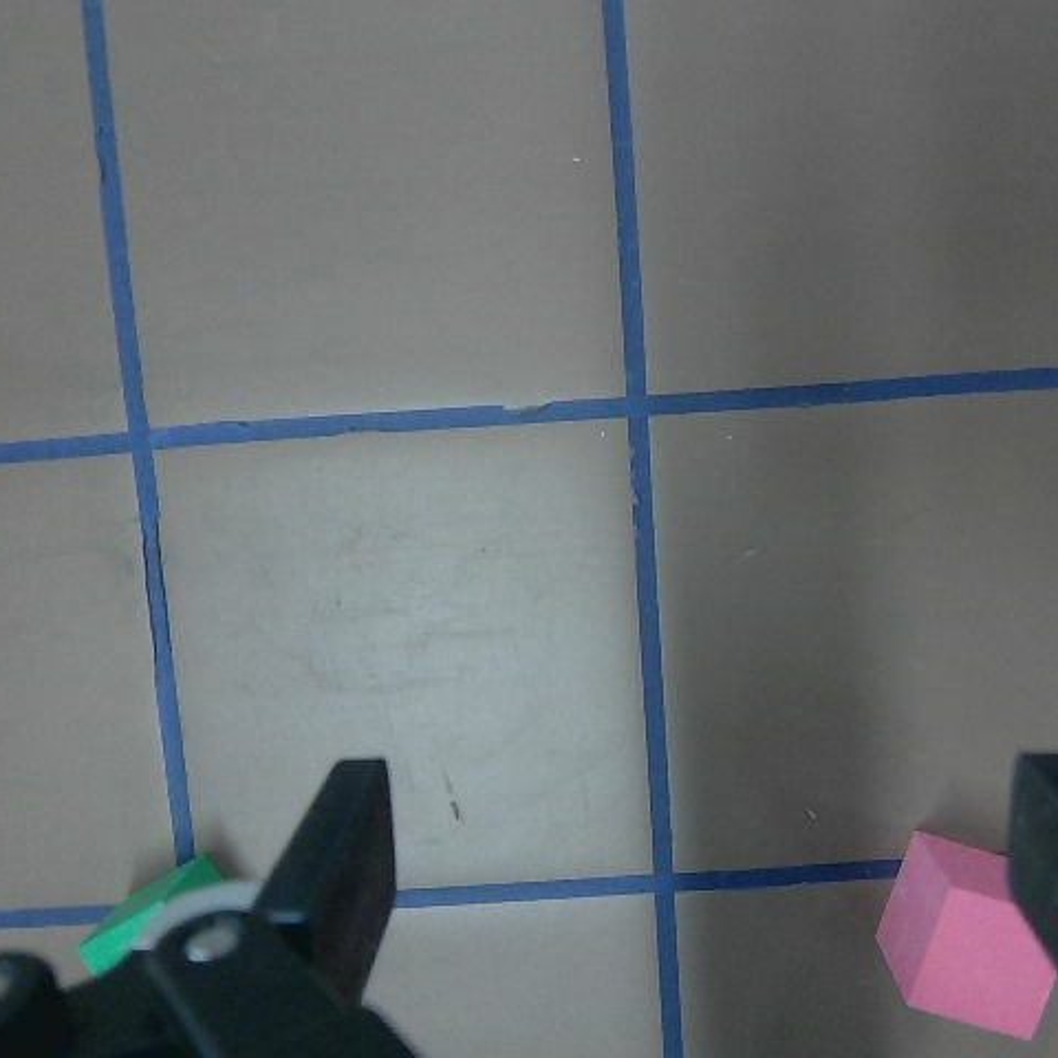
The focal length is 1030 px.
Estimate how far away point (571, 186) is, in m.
0.478
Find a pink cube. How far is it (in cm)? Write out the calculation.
Location: (964, 953)
Edges: (948, 1018), (996, 855)
Span in the image = √((996 − 948)² + (1018 − 855)²) = 170 px
Real span ≈ 7.8 cm
Depth = focal length × real span ÷ span in the image = 1030 × 7.8 ÷ 170 = 47.3 cm
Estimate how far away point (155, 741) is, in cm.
50.8
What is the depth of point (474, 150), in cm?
47.6
